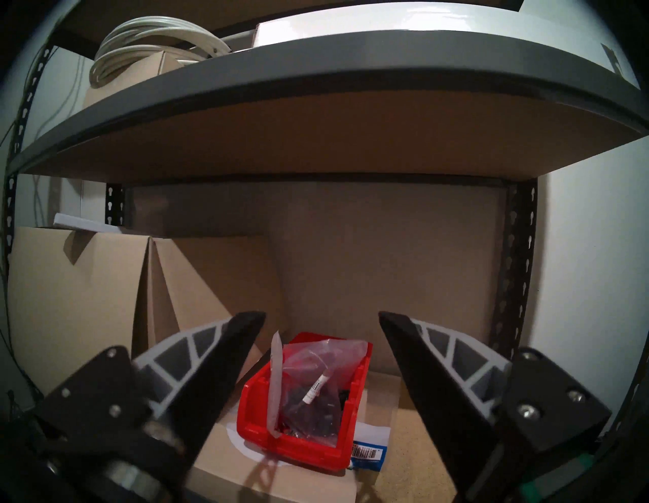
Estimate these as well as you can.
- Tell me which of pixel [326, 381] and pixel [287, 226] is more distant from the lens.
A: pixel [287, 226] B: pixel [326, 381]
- A
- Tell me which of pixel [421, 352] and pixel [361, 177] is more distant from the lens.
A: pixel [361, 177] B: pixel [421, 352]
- A
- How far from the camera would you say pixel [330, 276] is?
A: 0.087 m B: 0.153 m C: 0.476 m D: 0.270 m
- C
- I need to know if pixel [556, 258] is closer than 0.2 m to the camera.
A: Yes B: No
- B
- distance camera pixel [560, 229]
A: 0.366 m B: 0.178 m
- A
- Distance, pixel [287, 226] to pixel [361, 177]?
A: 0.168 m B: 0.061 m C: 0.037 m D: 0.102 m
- A
